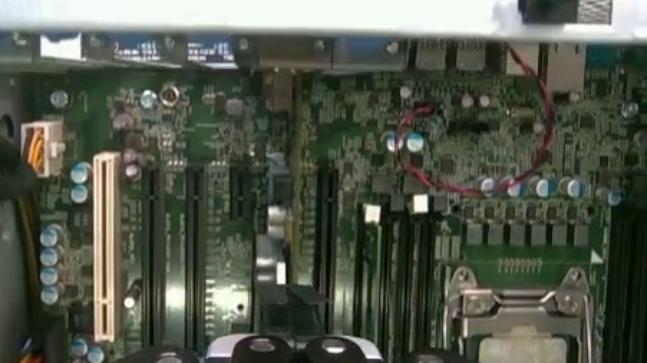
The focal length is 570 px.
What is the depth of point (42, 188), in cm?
26.6
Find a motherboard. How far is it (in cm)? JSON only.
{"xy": [442, 195], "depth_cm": 25.1}
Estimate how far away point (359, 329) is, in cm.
27.1
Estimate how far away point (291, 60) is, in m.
0.154
